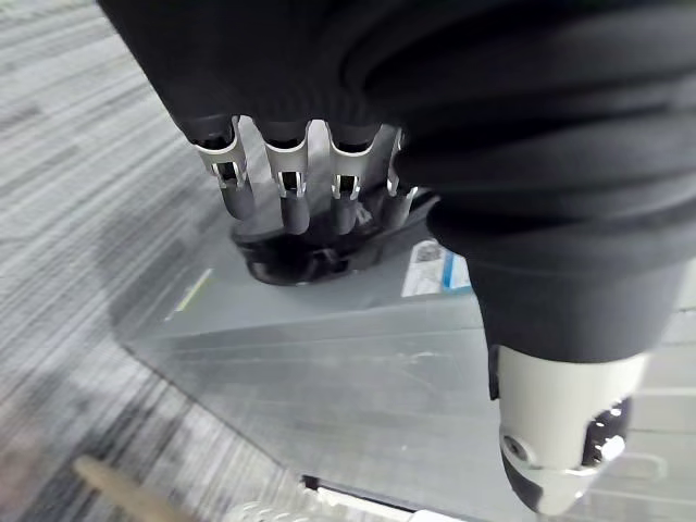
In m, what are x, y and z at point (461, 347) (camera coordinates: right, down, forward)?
(0.072, 0.052, 0.225)

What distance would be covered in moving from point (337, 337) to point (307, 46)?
23.0 centimetres

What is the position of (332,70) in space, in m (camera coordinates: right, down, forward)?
(-0.005, -0.041, 0.067)

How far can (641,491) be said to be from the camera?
0.904 ft

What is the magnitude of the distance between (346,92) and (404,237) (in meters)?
0.197

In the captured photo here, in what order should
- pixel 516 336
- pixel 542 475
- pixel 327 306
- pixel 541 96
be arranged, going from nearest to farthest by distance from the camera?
pixel 541 96 < pixel 516 336 < pixel 542 475 < pixel 327 306

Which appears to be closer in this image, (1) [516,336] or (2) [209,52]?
(2) [209,52]

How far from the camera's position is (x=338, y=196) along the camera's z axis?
19.5 centimetres

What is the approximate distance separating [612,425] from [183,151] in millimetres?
763

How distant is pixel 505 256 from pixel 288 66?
6.0 cm

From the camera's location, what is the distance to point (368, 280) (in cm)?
25.3

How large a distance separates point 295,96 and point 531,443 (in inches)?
4.80

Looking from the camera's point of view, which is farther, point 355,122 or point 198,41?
point 355,122

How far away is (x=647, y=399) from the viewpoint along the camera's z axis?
0.647 ft

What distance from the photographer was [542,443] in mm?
103

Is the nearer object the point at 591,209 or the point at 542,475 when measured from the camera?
the point at 591,209

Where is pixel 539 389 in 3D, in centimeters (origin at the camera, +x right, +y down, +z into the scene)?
(5.0, 3.2, 8.9)

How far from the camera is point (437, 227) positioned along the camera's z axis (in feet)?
0.255

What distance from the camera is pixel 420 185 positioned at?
0.066 metres

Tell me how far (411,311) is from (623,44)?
0.180 m

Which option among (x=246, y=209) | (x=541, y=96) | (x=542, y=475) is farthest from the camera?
(x=246, y=209)

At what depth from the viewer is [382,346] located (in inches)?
10.10

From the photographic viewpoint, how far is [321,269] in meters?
0.297
